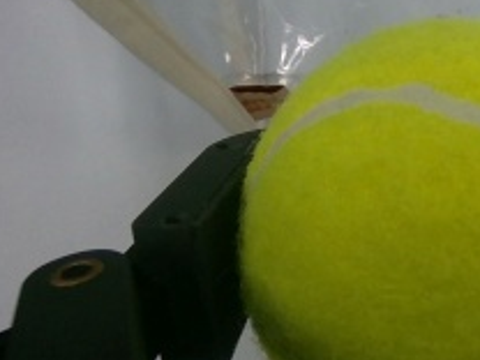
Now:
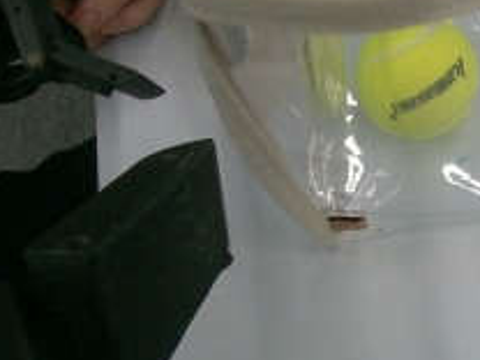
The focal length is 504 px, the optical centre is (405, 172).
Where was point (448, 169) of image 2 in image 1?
hidden
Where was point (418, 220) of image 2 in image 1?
hidden
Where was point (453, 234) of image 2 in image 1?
hidden
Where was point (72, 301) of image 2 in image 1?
on the gripper
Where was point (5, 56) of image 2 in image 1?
moved
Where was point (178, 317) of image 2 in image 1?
on the gripper
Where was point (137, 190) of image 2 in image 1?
on the gripper
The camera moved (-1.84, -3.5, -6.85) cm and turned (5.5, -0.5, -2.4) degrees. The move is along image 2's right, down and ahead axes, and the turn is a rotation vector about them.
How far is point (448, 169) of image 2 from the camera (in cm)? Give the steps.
In image 1: hidden, so can't triangulate
Depth ≈ 29.5 cm
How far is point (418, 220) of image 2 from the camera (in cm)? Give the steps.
In image 1: hidden, so can't triangulate
Depth ≈ 28.9 cm
